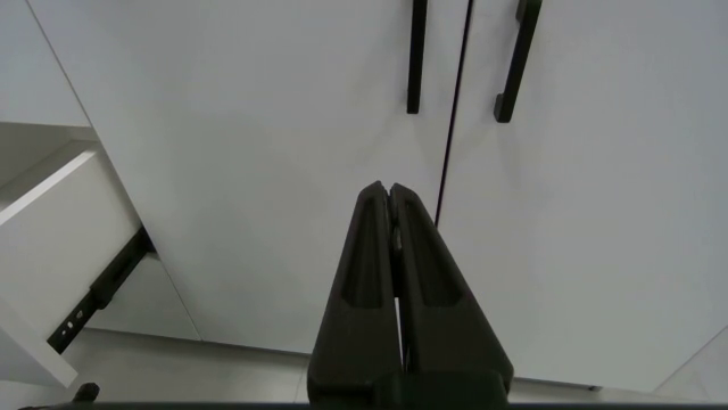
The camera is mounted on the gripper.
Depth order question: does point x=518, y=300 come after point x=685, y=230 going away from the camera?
Yes

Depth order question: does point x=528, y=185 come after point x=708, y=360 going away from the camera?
No

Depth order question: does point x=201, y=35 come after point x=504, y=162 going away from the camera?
No

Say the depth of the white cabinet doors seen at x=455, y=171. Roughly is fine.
~40cm

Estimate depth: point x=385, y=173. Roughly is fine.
~40cm

